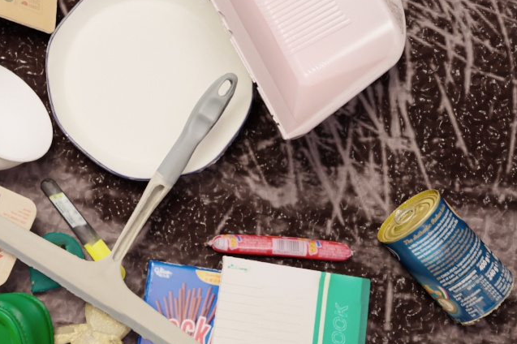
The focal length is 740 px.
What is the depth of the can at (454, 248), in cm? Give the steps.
Endpoints: (398, 205), (495, 308)
Real size ≈ 13.9 cm
Apparent size = √((495 − 398)² + (308 − 205)²) = 141 px
Distance = focal length × real size / apparent size = 740 × 13.9 / 141 = 73.0 cm
